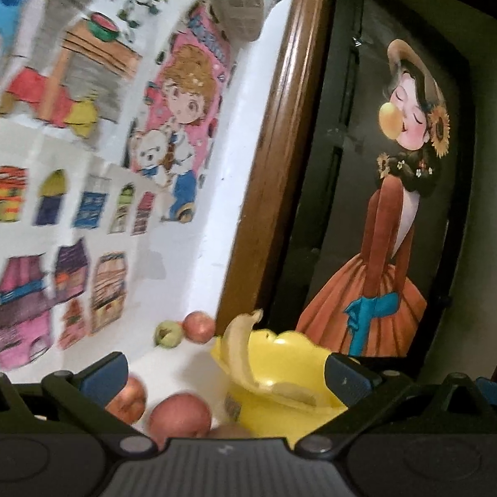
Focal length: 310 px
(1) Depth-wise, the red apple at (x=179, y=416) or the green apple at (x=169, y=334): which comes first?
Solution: Pretty sure it's the red apple.
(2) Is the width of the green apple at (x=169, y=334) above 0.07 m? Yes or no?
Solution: no
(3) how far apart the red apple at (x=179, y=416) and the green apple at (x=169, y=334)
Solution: approx 26.9 cm
